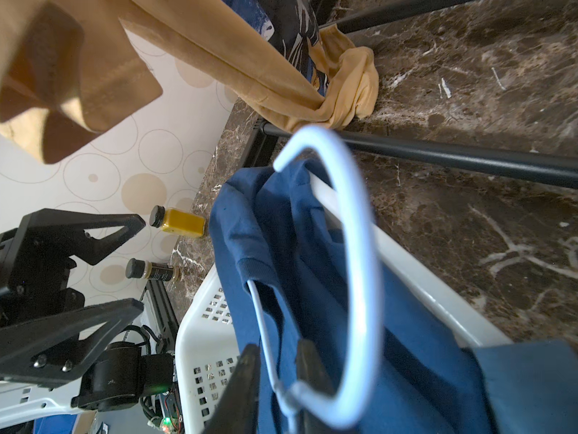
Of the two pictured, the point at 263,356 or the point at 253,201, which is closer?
the point at 263,356

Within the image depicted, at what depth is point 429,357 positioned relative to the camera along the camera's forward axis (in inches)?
4.84

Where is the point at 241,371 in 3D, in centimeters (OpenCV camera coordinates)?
(-1.5, 4.5, 7.5)

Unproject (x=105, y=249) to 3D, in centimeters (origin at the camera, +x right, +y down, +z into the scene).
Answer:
(-17.8, 2.9, 22.5)

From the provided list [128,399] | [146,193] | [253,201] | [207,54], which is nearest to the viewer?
[207,54]

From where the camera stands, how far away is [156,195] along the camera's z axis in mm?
629

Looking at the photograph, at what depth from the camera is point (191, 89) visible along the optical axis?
592 millimetres

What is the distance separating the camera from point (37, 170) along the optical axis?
47.0 centimetres

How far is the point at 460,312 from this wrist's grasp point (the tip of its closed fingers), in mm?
93

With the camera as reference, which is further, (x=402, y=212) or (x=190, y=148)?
(x=190, y=148)

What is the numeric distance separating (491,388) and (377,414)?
4.9 cm

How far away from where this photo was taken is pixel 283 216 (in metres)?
0.219

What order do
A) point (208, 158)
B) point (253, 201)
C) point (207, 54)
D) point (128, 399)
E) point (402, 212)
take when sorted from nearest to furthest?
point (207, 54) → point (253, 201) → point (402, 212) → point (128, 399) → point (208, 158)

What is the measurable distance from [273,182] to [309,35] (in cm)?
19.4

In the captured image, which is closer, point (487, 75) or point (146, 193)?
point (487, 75)

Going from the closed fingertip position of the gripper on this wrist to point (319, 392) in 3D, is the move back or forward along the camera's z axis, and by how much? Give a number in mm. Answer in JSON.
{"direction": "back", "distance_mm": 28}

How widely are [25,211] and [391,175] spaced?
0.697 metres

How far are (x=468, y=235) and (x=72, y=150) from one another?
0.285m

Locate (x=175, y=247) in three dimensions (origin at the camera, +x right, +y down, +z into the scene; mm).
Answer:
(-302, 76, 627)

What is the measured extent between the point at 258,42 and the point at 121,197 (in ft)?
1.883

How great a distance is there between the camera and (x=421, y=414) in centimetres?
10.9

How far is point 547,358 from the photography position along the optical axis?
97 millimetres

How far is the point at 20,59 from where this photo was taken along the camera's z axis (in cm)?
7.9

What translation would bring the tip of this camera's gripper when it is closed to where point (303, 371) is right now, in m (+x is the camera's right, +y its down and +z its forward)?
(0.008, -0.005, -0.020)

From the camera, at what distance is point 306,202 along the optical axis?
0.205 m

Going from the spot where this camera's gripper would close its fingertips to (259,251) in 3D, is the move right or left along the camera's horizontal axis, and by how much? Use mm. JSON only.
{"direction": "left", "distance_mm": 20}

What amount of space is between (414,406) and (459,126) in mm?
237
